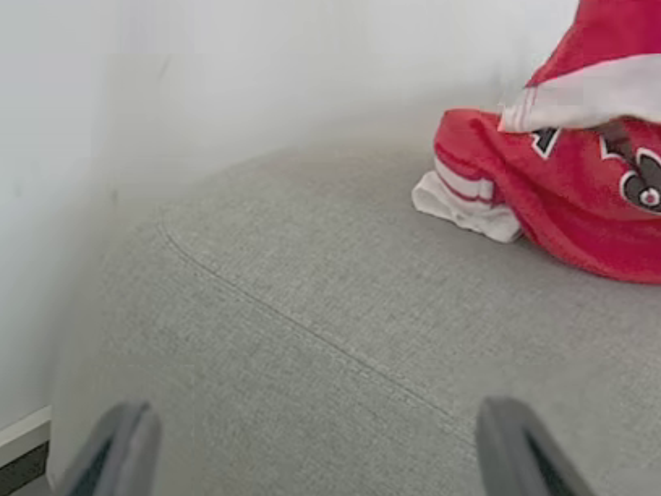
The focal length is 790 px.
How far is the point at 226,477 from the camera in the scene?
406mm

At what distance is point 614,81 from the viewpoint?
0.41m

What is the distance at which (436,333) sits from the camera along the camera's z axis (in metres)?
0.40

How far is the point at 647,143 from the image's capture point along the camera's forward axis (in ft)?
1.31

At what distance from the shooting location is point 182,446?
0.42 metres

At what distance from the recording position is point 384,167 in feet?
1.71

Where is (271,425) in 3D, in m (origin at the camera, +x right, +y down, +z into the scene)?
(-0.030, 0.089, 0.390)

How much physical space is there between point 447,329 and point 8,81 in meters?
0.30

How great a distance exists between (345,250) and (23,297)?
273 millimetres

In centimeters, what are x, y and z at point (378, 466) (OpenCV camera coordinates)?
(2.3, 10.4, 36.7)

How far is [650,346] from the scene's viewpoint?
408mm

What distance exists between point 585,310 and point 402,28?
53.7 centimetres

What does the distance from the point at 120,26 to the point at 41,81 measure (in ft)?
0.23

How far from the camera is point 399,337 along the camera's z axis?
394 millimetres

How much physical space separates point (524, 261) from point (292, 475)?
0.18m

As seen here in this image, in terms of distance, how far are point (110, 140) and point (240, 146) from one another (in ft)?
0.53

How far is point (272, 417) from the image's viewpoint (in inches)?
15.38

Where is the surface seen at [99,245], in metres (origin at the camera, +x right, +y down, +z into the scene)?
(-0.182, -0.001, 0.623)
